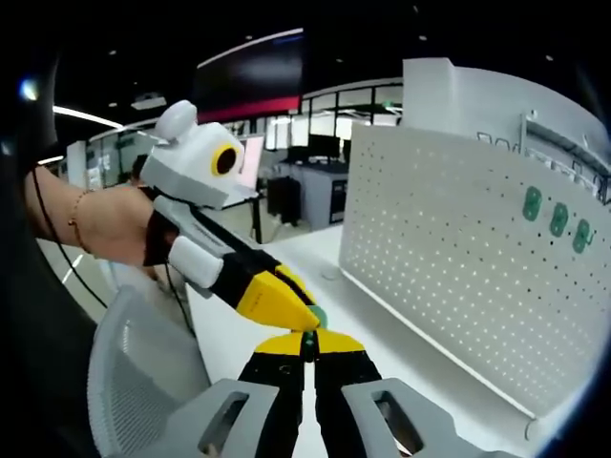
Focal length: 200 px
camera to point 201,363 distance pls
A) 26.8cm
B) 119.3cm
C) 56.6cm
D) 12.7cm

A) 26.8cm

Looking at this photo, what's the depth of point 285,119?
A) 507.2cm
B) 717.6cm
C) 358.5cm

A) 507.2cm

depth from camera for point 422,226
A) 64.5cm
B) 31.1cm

B) 31.1cm

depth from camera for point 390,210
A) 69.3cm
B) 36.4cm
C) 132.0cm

B) 36.4cm

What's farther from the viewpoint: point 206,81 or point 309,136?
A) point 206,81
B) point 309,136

B) point 309,136

